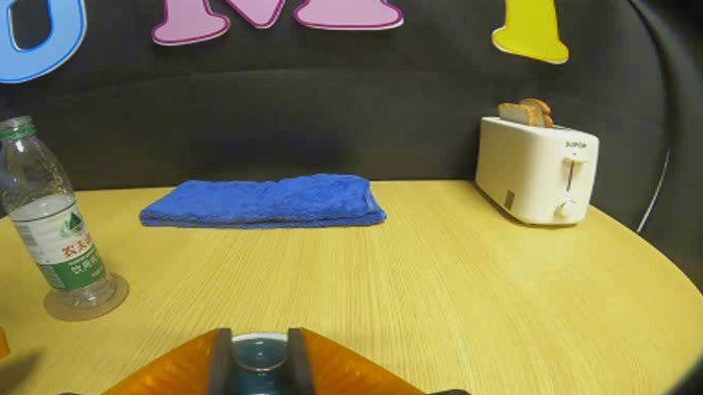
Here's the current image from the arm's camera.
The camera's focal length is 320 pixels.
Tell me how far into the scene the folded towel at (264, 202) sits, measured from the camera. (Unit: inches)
16.2 inches
